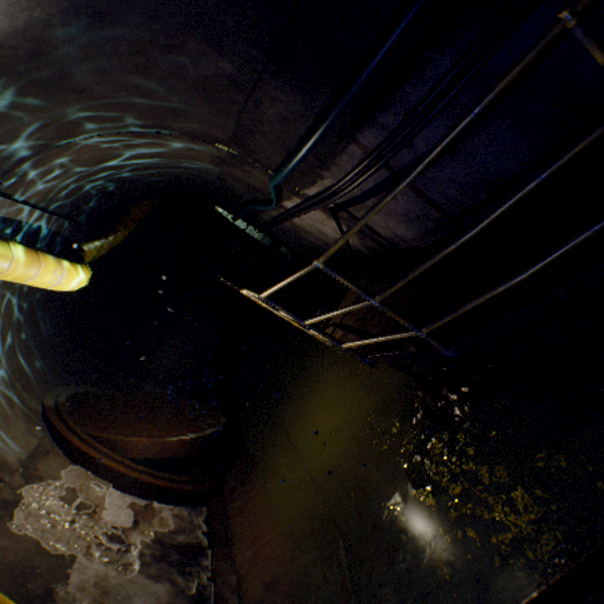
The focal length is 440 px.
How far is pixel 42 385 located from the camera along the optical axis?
24.1ft

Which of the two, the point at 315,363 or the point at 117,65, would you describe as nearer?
the point at 117,65

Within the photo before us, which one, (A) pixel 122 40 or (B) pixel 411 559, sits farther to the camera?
(B) pixel 411 559

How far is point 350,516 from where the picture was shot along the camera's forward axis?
16.1ft

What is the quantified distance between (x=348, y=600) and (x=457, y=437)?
1822 mm

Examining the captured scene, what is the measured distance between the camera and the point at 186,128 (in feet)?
15.9

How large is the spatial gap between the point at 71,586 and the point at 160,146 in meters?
4.74

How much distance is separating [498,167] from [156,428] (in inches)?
248

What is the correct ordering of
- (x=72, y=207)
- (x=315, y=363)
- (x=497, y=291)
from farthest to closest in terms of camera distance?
(x=315, y=363) > (x=72, y=207) > (x=497, y=291)

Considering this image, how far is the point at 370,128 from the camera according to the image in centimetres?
364

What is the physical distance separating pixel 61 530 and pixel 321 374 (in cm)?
433

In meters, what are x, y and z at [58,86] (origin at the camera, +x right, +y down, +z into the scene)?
(-1.83, -1.65, 3.67)

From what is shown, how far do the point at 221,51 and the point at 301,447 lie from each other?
5550 millimetres

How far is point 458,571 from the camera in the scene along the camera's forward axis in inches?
130

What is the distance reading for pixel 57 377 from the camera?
26.4 ft

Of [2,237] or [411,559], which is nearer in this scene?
[411,559]

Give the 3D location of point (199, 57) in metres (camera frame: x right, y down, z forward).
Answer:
(-0.75, -1.86, 3.51)

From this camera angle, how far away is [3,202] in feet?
16.3

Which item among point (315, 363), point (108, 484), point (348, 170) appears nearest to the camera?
point (348, 170)

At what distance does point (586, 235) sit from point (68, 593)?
16.7ft

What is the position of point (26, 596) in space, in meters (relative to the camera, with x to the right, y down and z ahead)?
(-2.28, 2.49, 3.98)

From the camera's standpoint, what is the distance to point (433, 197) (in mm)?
3992

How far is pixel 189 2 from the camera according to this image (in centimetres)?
303
